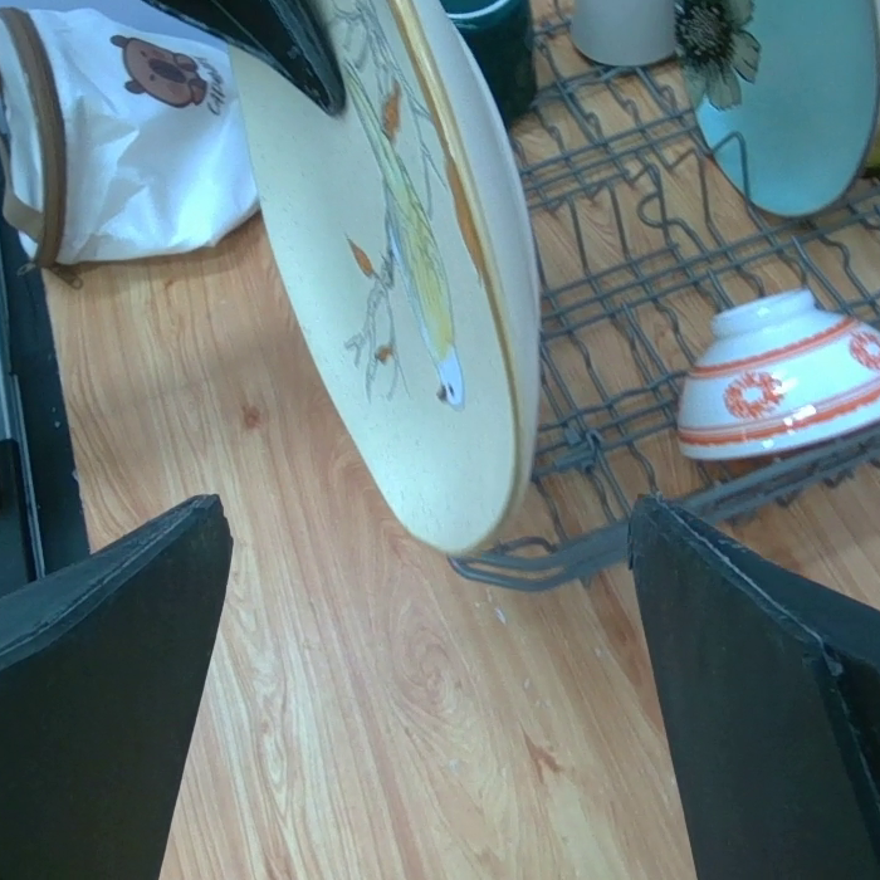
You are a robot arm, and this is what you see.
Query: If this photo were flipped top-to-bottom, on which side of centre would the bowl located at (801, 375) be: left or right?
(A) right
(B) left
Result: A
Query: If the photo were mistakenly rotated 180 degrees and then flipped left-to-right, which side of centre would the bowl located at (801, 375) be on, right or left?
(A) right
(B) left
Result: A
